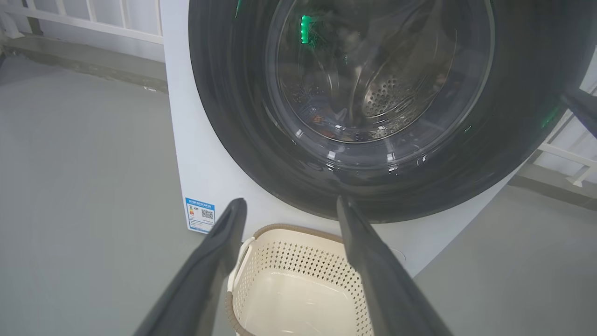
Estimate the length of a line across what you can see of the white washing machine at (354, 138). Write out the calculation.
Actual span ≈ 53.9 cm
Opposite edges: (175, 138), (544, 138)
Apparent span = 544 − 175 = 369 px
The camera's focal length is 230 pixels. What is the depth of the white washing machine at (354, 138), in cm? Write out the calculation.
Distance = focal length × actual span ÷ apparent span = 230 × 53.9 ÷ 369 = 33.6 cm
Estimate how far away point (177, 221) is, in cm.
58.7
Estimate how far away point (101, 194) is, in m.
0.60
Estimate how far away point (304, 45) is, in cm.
31.9
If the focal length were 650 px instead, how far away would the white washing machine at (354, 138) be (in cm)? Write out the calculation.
Distance = focal length × actual span ÷ apparent span = 650 × 53.9 ÷ 369 = 94.9 cm
